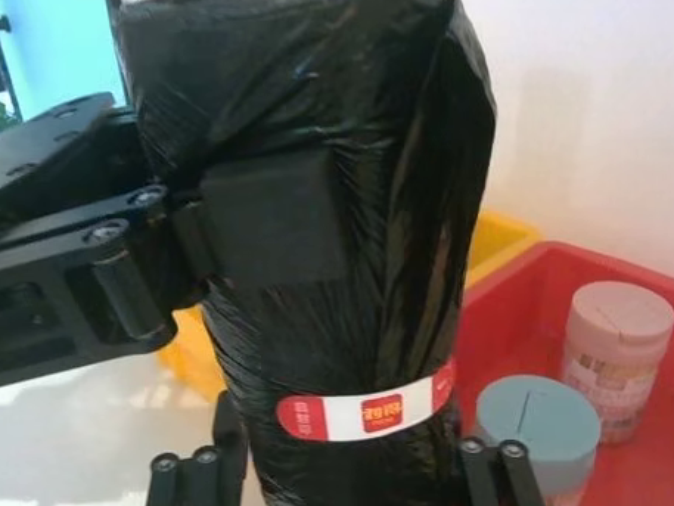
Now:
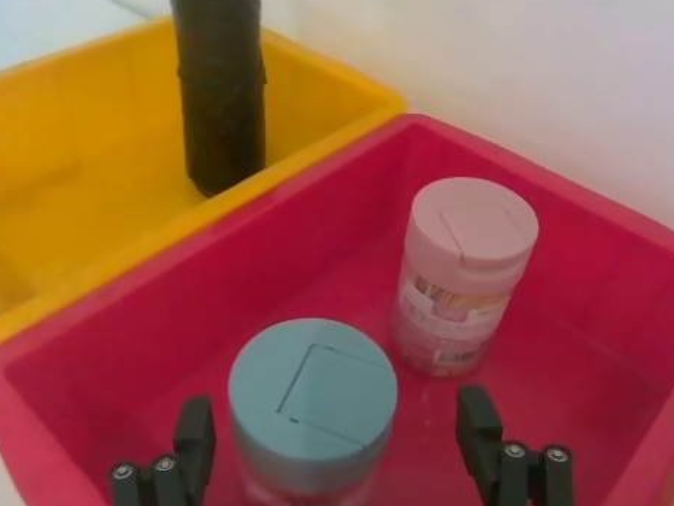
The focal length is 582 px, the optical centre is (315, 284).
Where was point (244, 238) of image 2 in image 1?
hidden
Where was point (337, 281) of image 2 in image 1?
[499, 373]
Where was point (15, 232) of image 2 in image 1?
hidden
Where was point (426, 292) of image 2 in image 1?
[591, 367]
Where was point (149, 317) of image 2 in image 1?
hidden
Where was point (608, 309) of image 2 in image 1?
out of view
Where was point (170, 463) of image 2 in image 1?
on the gripper
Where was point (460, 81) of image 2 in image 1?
[580, 217]
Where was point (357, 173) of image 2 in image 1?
[515, 285]
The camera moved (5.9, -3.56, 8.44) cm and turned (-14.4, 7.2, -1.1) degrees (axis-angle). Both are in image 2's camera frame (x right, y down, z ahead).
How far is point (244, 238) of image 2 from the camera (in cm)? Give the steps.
Match in image 1: hidden, so can't triangulate
Depth by eye ≈ 23.9 cm
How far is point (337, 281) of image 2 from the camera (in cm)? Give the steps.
Match in image 1: (499, 373)
Lens distortion: small
With the camera's turn undone = (499, 373) rotated by (14.4, -7.2, 1.1) degrees = (420, 228)
Parallax in x = 420 − 337 = 83 px
Pixels from centre = 420 − 315 = 105 px
Depth = (focal length × move right − pixels from centre × move ahead) / parallax = (582 × 5.9 − 105 × 8.44) / 83 = (3433.8 − 886.2) / 83 = 2547.6 / 83 = 30.7 cm
